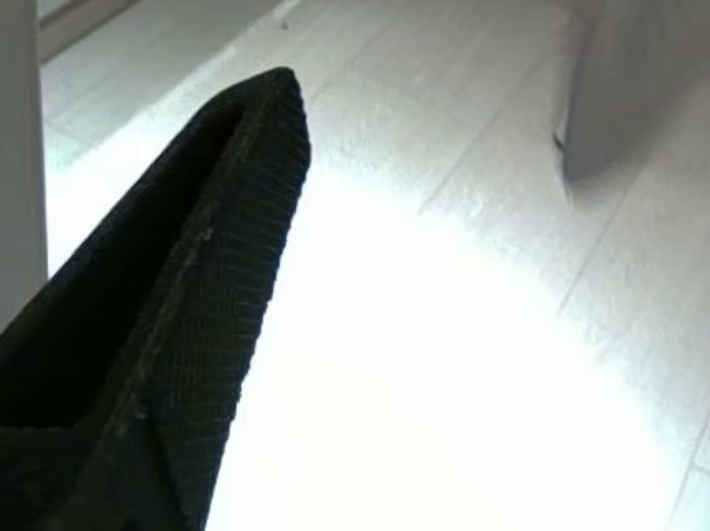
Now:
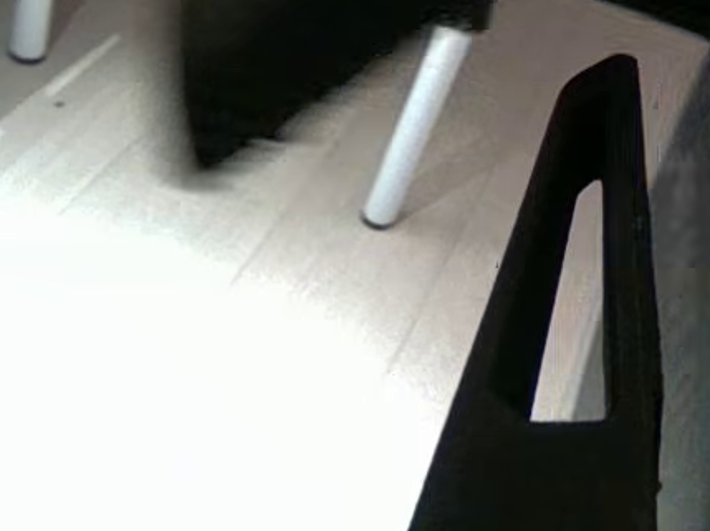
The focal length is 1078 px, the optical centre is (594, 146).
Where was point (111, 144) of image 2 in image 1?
[330, 62]
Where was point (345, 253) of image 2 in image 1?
[537, 171]
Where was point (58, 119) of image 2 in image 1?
[284, 40]
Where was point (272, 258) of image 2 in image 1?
[471, 172]
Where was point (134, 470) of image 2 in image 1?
[349, 351]
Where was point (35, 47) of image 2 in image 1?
out of view
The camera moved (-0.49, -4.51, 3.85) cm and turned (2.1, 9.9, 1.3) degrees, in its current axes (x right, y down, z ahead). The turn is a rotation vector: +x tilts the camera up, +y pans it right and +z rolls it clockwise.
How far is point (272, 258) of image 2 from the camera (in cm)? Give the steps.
Same point in image 1: (471, 172)
Lens distortion: small
With the camera's turn undone = (471, 172) rotated by (-2.1, -9.9, -1.3) degrees = (277, 218)
Disparity in y = 218 - 258 = -40 px
Pixels from centre = 218 - 146 = 72 px
Depth = (focal length * move down - pixels from centre * move ahead) / disparity = (1078 * (-4.51) - 72 * 3.85) / (-40) = (-4861.78 - 277.2) / (-40) = -5138.98 / (-40) = 128.5 cm
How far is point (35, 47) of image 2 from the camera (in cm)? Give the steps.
Same point in image 1: out of view, so can't triangulate
Depth by eye ~ 131.1 cm
